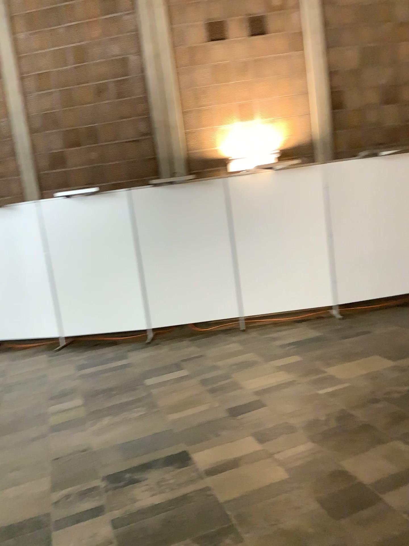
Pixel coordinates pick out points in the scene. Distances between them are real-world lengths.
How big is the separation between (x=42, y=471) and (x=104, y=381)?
1.54m

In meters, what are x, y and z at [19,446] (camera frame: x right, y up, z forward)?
(-1.43, -1.39, 3.50)

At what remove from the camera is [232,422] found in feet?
11.2

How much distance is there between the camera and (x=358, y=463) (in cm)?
270

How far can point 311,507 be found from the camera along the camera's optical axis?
7.83ft

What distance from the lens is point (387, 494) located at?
240 centimetres

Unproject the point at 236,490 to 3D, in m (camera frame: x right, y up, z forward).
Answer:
(0.19, -1.30, 2.61)

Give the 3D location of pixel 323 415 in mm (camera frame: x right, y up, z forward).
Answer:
(883, -1092, 3303)

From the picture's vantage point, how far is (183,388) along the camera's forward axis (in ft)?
13.8

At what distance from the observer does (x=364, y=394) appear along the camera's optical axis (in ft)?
11.7

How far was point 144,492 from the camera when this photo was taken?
270cm

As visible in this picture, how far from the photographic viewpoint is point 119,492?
8.96ft

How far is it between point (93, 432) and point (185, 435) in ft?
2.51

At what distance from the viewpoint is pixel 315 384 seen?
3873 millimetres
